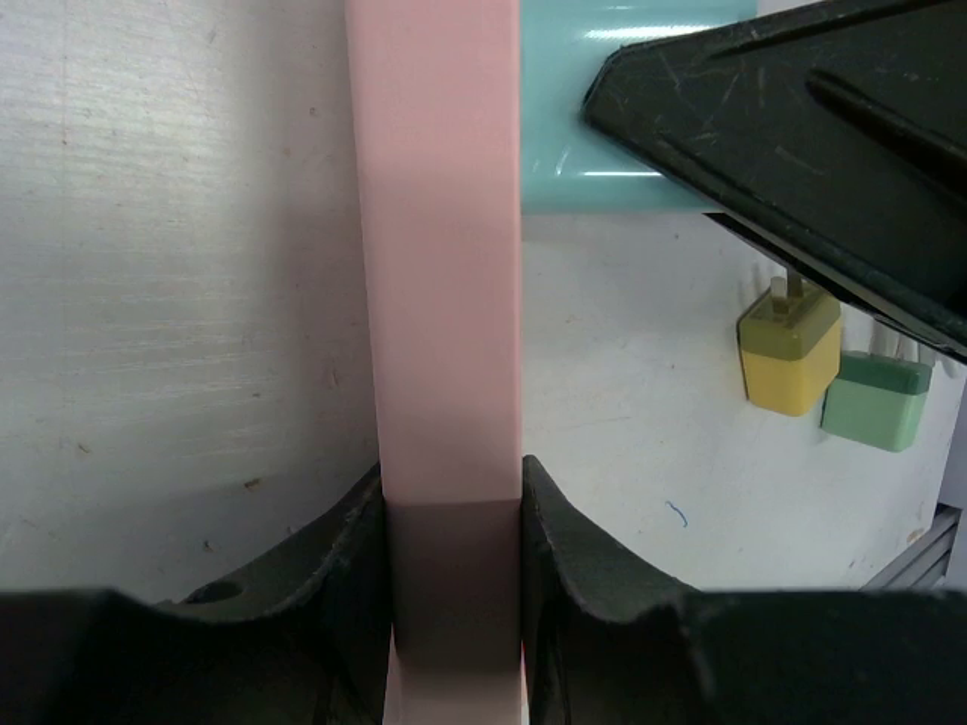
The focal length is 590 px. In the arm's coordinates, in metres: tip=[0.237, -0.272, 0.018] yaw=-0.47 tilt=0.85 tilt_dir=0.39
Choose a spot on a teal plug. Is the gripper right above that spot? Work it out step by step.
Teal plug: pixel (878, 393)
Spot straight below the gripper: (433, 449)
Gap right in the picture: about 0.252 m
Gap up in the picture: about -0.021 m (measured in the arm's xy plane; from this camera angle, the point appears above the landing spot)
Picture right, in the arm's axes = (cos(yaw), sin(yaw)) = (cos(-0.47), sin(-0.47)) = (0.892, -0.453)
Picture up, in the arm's axes = (-sin(yaw), cos(yaw)) = (0.453, 0.892)
Move = gap right * picture right + gap up * picture up = 0.252 * (0.892, -0.453) + (-0.021) * (0.453, 0.892) = (0.215, -0.133) m
New position = tip + move = (0.237, -0.272) + (0.215, -0.133) = (0.452, -0.405) m
Distance to move = sqrt(0.215^2 + (-0.133)^2) = 0.253 m
Lined up (within 0.02 m)? 0.253 >= 0.02, so no
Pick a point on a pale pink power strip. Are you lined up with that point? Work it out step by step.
Pale pink power strip: pixel (434, 67)
Spot straight below the gripper: (433, 449)
Gap right in the picture: about -0.028 m
Gap up in the picture: about 0.081 m
Picture right, in the arm's axes = (cos(yaw), sin(yaw)) = (cos(-0.47), sin(-0.47)) = (0.892, -0.453)
Picture up, in the arm's axes = (-sin(yaw), cos(yaw)) = (0.453, 0.892)
Move = gap right * picture right + gap up * picture up = -0.028 * (0.892, -0.453) + 0.081 * (0.453, 0.892) = (0.012, 0.085) m
New position = tip + move = (0.237, -0.272) + (0.012, 0.085) = (0.249, -0.187) m
Distance to move = sqrt(0.012^2 + 0.085^2) = 0.086 m
Lined up (within 0.02 m)? 0.086 >= 0.02, so no
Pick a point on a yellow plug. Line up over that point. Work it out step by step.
Yellow plug: pixel (790, 333)
Spot straight below the gripper: (433, 449)
Gap right in the picture: about 0.151 m
Gap up in the picture: about 0.020 m
Picture right, in the arm's axes = (cos(yaw), sin(yaw)) = (cos(-0.47), sin(-0.47)) = (0.892, -0.453)
Picture up, in the arm's axes = (-sin(yaw), cos(yaw)) = (0.453, 0.892)
Move = gap right * picture right + gap up * picture up = 0.151 * (0.892, -0.453) + 0.020 * (0.453, 0.892) = (0.144, -0.051) m
New position = tip + move = (0.237, -0.272) + (0.144, -0.051) = (0.381, -0.323) m
Distance to move = sqrt(0.144^2 + (-0.051)^2) = 0.153 m
Lined up before the move (within 0.02 m)? 0.153 >= 0.02, so no
